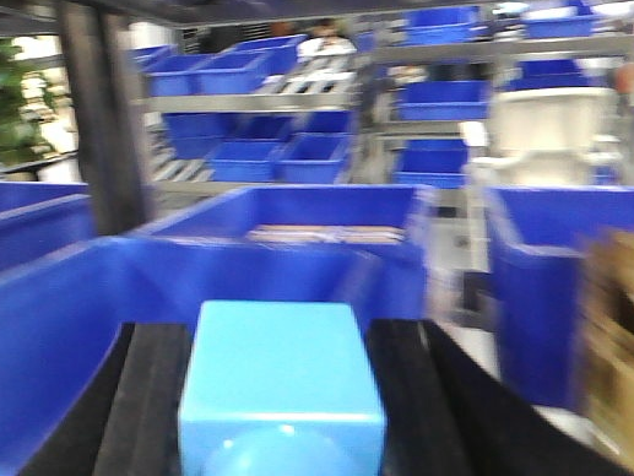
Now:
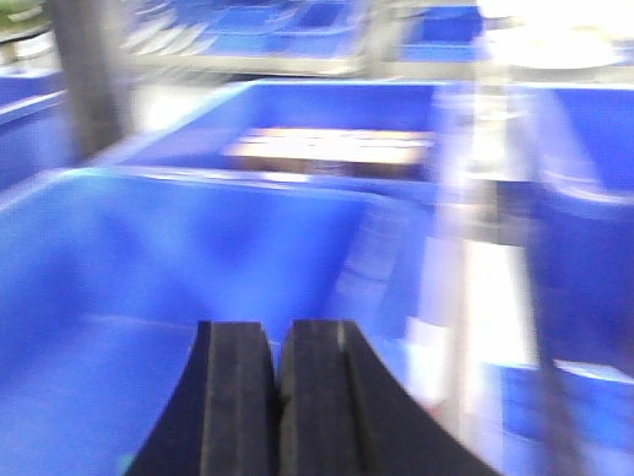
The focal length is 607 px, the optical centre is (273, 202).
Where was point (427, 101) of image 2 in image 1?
[406, 201]
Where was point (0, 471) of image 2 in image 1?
hidden
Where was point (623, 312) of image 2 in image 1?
[565, 348]
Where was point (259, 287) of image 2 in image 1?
hidden
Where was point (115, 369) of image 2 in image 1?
hidden
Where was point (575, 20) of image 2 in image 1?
[548, 148]
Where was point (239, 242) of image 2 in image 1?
[246, 295]
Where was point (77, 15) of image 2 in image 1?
[115, 126]
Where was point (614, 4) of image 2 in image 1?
[582, 134]
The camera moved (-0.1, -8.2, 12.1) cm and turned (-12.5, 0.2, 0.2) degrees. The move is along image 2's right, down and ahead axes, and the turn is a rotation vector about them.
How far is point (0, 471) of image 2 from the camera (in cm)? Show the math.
Same point in image 1: hidden, so can't triangulate
Depth ≈ 43.2 cm
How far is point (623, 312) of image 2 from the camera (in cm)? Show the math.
Same point in image 1: (565, 348)
Lens distortion: small
Without the rotation = (565, 348) rotated by (12.5, -0.2, -0.2) degrees = (555, 212)
Parallax in y = 212 − 312 = -100 px
Pixels from centre = 212 − 202 = 10 px
Depth = (focal length × move down − pixels from centre × move ahead) ÷ parallax = (607 × (-8.2) − 10 × 12.1) ÷ (-100) = (-4977.4 − 121) ÷ (-100) = -5098.4 ÷ (-100) = 51.0 cm
